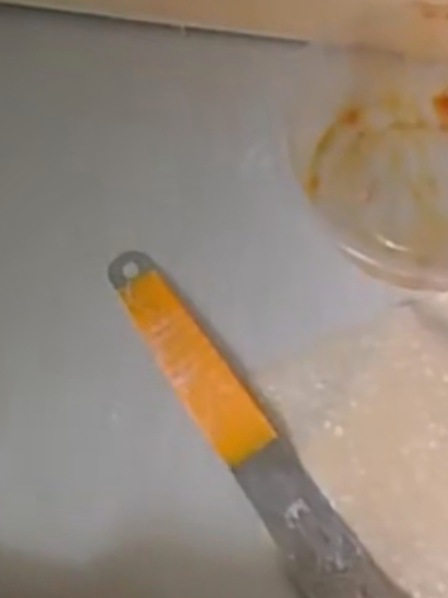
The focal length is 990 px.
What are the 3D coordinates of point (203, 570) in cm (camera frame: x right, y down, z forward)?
(-0.5, 7.8, 30.0)

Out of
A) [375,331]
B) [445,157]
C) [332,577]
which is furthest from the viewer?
[445,157]

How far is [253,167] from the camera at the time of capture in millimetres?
365

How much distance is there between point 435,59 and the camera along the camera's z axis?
14.85 inches

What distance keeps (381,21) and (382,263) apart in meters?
0.095

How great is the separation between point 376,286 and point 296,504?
80mm

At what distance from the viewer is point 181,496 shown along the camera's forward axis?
0.312 m

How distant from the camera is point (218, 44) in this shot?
0.389m

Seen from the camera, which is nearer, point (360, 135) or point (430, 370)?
point (430, 370)

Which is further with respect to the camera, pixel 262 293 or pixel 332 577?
pixel 262 293

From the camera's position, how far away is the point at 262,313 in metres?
0.341

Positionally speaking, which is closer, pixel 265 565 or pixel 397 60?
pixel 265 565

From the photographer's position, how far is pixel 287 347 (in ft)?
1.101

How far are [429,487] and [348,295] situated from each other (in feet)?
0.231

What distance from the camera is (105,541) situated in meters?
0.310

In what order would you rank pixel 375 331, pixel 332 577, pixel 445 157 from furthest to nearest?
1. pixel 445 157
2. pixel 375 331
3. pixel 332 577

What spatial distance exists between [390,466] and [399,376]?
0.030 metres

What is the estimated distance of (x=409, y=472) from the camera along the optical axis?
30.8 cm

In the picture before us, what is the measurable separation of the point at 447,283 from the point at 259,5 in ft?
0.416

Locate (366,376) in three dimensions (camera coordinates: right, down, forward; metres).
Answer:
(0.047, 0.025, 0.325)

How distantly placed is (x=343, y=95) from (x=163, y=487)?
6.51 inches

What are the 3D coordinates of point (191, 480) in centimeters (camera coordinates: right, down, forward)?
(-0.9, 5.5, 31.4)

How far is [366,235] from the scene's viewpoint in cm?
35.0
